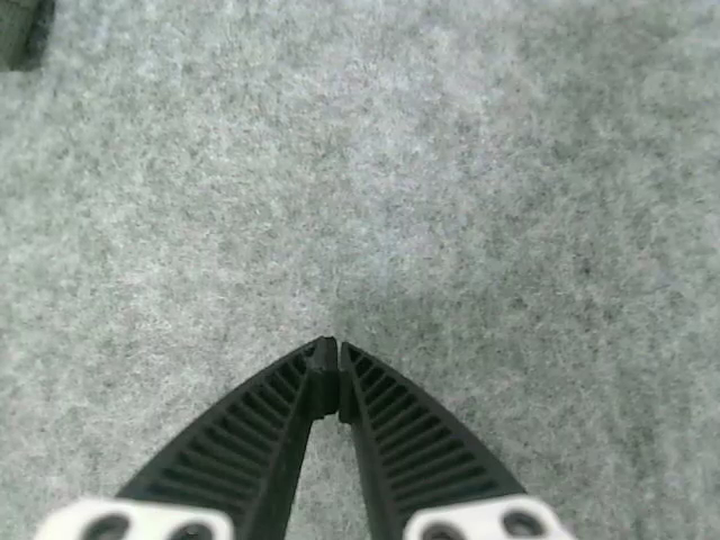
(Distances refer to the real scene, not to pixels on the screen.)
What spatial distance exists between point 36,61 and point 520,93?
13.9cm

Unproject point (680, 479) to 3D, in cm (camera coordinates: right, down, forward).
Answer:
(7.9, 5.3, 13.0)

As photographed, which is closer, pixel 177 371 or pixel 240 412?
pixel 240 412

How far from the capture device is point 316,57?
0.143 metres

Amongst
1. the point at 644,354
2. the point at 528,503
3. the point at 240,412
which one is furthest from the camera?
the point at 644,354

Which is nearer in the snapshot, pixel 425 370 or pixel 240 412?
pixel 240 412

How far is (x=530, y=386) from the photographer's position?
0.133m

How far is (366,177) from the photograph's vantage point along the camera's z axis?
14.0 centimetres

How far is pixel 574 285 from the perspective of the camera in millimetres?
134

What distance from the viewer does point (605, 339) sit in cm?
13.3

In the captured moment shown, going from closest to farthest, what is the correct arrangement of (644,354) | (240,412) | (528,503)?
(528,503), (240,412), (644,354)

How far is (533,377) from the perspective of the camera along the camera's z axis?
13.3cm

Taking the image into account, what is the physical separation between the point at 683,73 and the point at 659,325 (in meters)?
0.069

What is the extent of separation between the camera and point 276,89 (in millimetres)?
143

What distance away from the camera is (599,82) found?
0.454ft

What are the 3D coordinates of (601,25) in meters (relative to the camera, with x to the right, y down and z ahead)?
(0.063, -0.067, 0.140)

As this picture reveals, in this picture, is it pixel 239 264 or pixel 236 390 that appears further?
pixel 239 264

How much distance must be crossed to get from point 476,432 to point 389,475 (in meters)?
0.052

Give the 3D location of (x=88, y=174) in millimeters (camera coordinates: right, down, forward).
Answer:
(-80, -27, 144)

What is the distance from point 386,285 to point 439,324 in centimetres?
1.8

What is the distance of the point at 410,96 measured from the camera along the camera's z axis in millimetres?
141

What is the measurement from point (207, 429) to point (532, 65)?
0.122 meters
